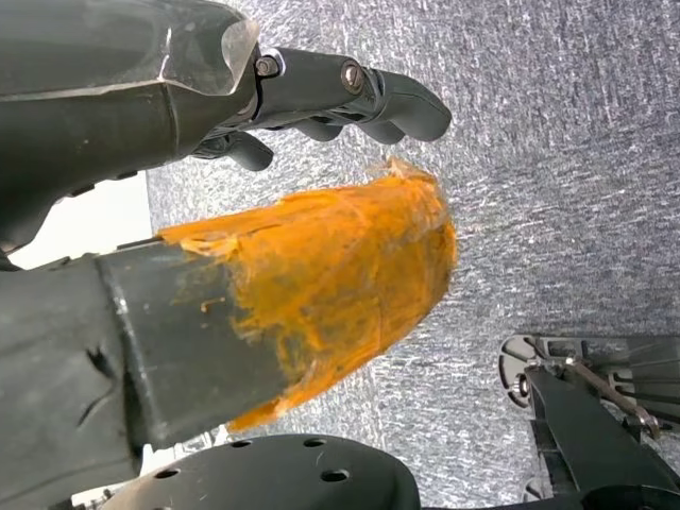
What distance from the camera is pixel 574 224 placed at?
23.94 inches

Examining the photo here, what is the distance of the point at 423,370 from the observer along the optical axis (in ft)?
2.592

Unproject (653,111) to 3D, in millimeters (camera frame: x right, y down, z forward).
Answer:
(362, -166, 540)

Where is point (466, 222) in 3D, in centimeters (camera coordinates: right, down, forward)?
(19.5, -5.0, 71.7)

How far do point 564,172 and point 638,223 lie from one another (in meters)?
0.109

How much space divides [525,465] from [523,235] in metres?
0.338

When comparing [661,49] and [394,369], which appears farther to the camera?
[394,369]

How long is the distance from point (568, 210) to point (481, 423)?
347 mm

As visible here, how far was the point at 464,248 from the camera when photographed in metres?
0.723

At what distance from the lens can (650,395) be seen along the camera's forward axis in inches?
21.03

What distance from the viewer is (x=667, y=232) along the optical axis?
537mm

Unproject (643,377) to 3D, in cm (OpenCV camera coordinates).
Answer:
(35.1, 14.3, 53.9)

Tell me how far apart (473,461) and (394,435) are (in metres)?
0.154

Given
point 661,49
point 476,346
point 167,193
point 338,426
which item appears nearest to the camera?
point 661,49

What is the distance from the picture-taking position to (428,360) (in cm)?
78.2

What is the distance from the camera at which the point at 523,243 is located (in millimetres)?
656

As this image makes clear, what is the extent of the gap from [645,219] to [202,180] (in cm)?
105.2

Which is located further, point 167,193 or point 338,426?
point 167,193

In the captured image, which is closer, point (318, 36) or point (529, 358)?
point (529, 358)

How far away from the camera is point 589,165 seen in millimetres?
591

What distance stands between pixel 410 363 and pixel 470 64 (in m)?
0.498

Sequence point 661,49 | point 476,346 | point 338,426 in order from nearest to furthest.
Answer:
1. point 661,49
2. point 476,346
3. point 338,426

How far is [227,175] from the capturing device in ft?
3.895
